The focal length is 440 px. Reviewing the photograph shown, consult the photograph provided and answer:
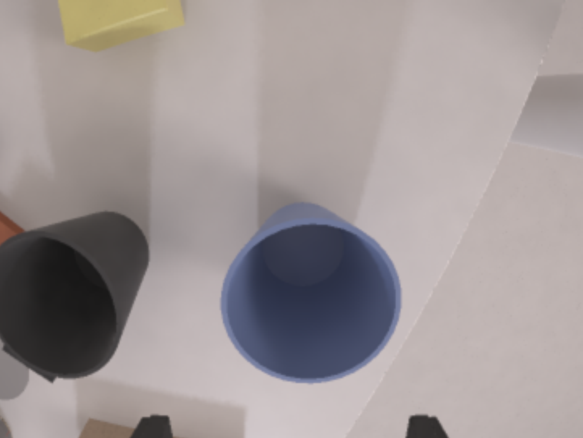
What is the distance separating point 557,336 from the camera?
1299 millimetres

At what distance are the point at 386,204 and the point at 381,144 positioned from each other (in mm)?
43

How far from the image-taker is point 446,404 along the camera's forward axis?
53.11 inches

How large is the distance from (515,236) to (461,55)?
1.087 m

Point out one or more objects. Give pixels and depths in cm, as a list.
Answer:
- cup [310, 296]: 30.7 cm
- block [120, 0]: 22.8 cm

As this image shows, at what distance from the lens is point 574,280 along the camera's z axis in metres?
1.251

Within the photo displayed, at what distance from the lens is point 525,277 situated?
124.4 centimetres

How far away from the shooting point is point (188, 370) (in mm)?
341

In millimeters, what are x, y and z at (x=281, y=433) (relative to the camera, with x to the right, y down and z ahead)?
(-8, 188, 359)

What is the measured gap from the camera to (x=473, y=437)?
4.563ft

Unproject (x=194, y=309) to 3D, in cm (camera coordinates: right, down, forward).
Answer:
(-7.4, 6.8, 32.9)

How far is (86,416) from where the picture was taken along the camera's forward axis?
352 mm

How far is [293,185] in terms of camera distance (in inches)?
12.13

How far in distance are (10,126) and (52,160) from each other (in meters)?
0.047
